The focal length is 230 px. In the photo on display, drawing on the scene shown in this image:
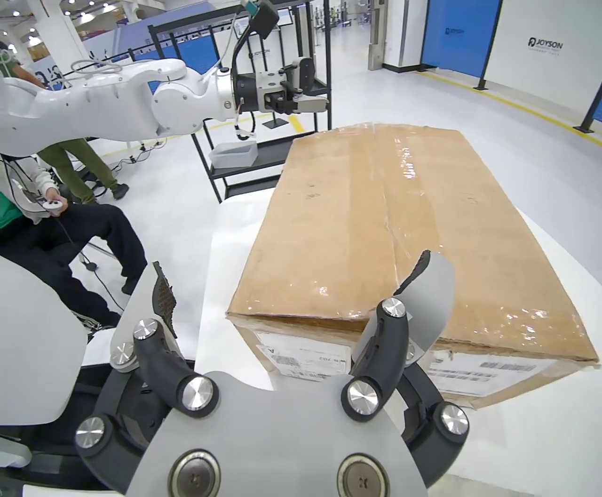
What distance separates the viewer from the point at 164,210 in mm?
1824

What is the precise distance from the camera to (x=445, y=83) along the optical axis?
116.62 inches

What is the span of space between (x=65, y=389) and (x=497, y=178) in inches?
88.89

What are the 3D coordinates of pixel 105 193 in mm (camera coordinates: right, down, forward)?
(-1765, -477, 2172)

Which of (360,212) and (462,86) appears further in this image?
(462,86)

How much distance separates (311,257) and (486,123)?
2.930 m

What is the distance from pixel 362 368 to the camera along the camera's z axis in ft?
0.203

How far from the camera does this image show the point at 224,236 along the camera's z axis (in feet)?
1.488

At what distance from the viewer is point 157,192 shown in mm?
2046

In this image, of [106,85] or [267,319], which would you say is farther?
[106,85]

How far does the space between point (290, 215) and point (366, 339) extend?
6.52 inches

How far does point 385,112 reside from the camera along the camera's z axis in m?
2.511

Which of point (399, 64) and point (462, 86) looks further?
point (399, 64)

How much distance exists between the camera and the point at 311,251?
0.192 m

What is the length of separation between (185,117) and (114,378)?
39.4cm

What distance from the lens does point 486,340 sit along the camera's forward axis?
12.6cm

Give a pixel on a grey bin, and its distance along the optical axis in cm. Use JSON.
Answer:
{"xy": [233, 156], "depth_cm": 135.8}

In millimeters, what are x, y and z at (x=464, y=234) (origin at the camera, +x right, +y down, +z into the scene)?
(146, -7, 178)
